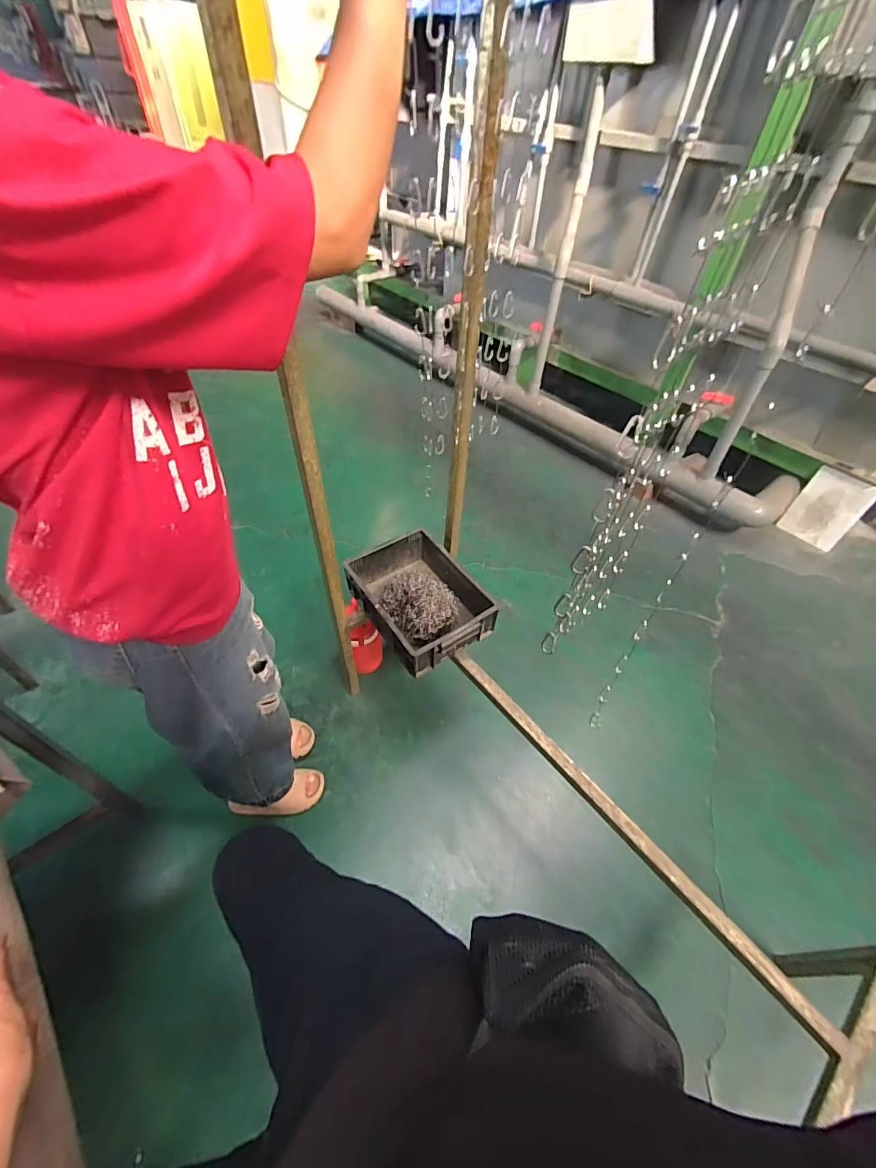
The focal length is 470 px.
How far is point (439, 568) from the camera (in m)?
1.137
